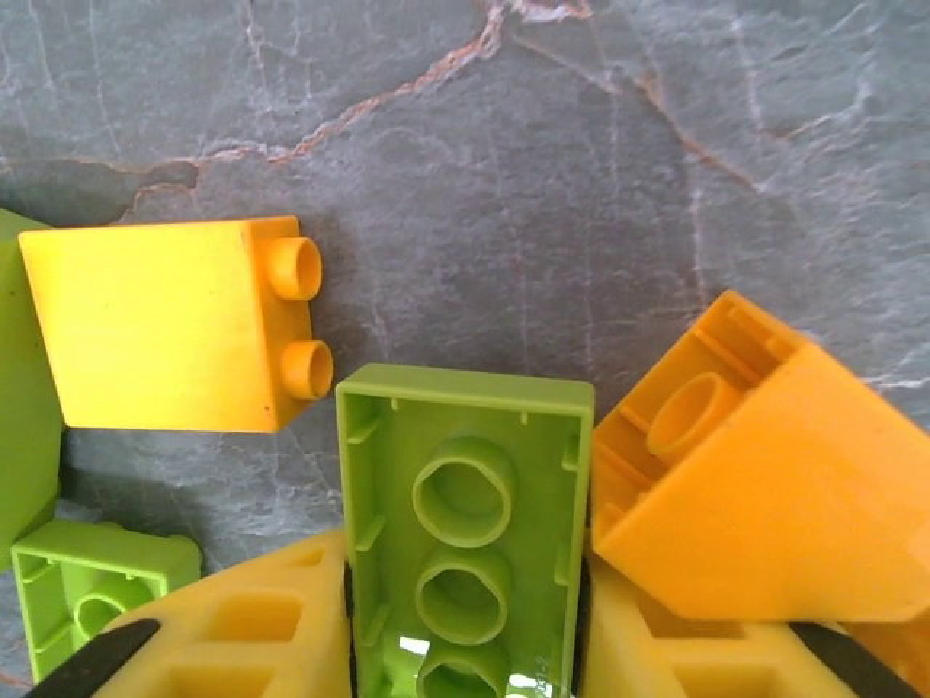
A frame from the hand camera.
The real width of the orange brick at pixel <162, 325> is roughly 1.6 inches.
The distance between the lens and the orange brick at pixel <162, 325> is 3.3 inches.
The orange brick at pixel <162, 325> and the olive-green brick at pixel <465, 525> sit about 2.1 inches from each other.
